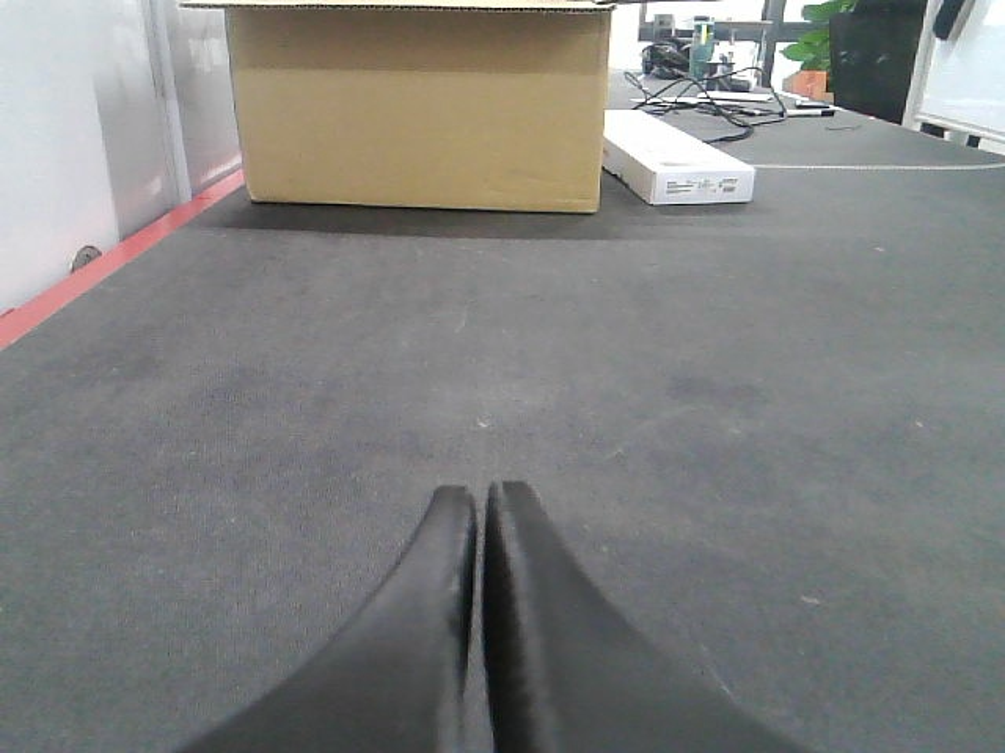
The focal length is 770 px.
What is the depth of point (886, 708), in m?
0.298
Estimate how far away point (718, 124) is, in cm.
172.3
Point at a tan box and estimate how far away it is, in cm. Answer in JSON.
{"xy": [402, 102], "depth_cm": 94.7}
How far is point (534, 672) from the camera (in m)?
0.071
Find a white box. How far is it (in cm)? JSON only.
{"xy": [668, 165], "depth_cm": 105.6}
